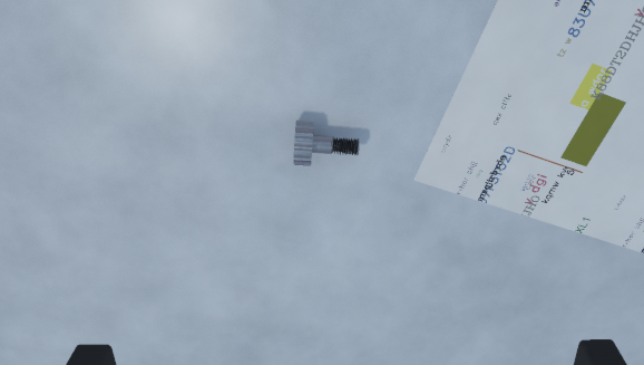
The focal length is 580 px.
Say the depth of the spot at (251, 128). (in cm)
39.0 centimeters
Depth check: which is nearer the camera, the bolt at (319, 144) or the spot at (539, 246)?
the bolt at (319, 144)
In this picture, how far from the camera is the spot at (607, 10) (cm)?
35.0 centimeters
